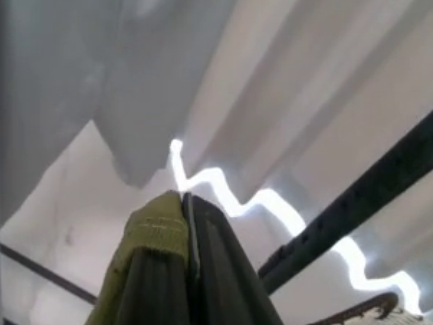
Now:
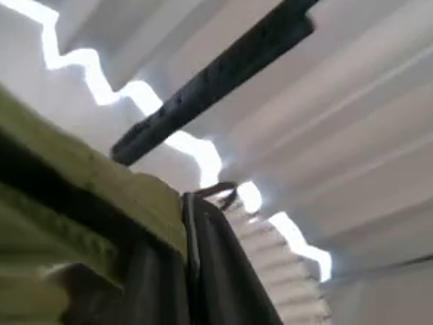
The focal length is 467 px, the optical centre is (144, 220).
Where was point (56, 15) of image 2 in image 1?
[181, 143]
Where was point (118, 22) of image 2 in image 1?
[239, 141]
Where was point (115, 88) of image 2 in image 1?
[244, 201]
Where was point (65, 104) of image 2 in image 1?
hidden
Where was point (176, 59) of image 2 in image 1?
[300, 164]
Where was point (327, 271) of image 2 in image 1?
out of view
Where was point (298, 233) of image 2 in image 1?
out of view
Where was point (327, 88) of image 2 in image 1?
out of view
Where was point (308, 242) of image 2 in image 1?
out of view
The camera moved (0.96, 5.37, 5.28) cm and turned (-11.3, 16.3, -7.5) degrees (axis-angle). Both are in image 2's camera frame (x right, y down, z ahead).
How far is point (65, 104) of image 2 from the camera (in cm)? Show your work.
In image 1: hidden, so can't triangulate
Depth ≈ 121.3 cm
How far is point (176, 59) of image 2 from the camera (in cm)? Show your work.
In image 1: (300, 164)
Lens distortion: small
Without the rotation = (300, 164) rotated by (11.3, -16.3, 7.5) degrees = (177, 85)
Parallax in y = 85 - 59 = 26 px
Pixels from centre = 85 - 220 = -135 px
Depth = (focal length · move down - pixels from centre · move ahead) / parallax = (467 · 5.37 - (-135) · 5.28) / 26 = (2507.79 - (-712.8)) / 26 = 3220.59 / 26 = 123.9 cm
